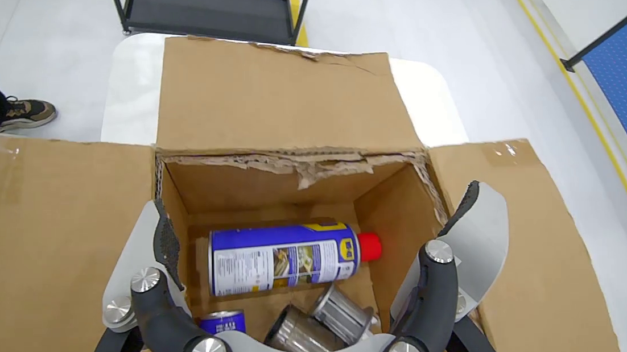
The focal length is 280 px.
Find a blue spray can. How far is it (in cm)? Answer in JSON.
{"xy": [280, 258], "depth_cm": 27.6}
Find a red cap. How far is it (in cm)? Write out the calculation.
Position in the image: (368, 245)
Opposite edges: (368, 232), (372, 260)
Size in pixels = sqrt((372 - 368)^2 + (260 - 232)^2) = 28 px
Real size ≈ 3.4 cm
Distance = focal length * real size / size in pixels = 280 * 3.4 / 28 = 34.0 cm
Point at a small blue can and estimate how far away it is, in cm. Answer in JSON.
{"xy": [221, 321], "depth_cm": 26.3}
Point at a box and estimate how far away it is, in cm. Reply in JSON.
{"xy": [276, 91], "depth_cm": 24.2}
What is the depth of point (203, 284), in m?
0.308
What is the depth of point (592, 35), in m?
2.008
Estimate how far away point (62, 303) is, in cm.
14.5
